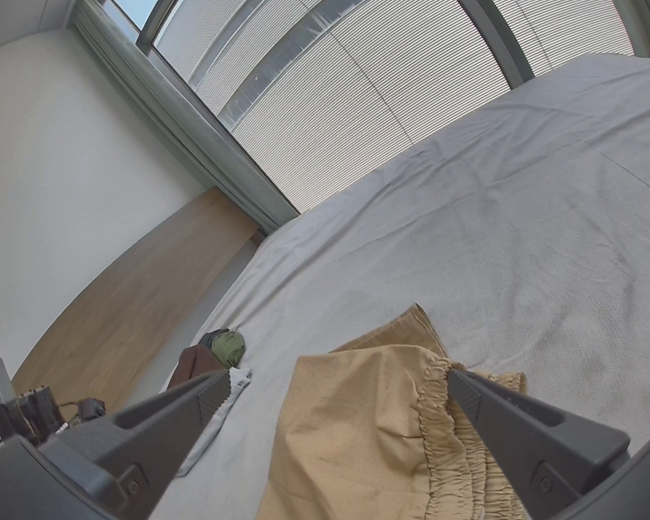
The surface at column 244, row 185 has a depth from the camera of 49.6 inches.
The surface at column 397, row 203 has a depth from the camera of 21.8 inches.
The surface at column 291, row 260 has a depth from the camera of 30.6 inches.
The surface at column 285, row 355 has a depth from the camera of 15.9 inches.
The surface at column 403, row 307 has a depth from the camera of 11.8 inches.
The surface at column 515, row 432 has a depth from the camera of 1.7 inches.
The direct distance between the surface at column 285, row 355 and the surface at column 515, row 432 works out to 15.8 inches.
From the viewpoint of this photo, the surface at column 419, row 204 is 18.5 inches away.
